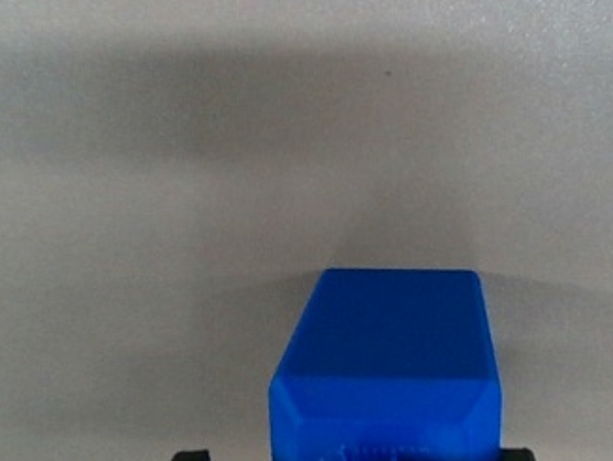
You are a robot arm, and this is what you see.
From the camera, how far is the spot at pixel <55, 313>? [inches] 8.9 in
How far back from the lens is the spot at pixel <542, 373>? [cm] 20.7 cm
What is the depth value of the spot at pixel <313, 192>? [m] 0.203 m
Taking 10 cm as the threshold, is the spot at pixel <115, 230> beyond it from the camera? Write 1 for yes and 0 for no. 1
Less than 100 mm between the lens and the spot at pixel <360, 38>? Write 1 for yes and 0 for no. 0
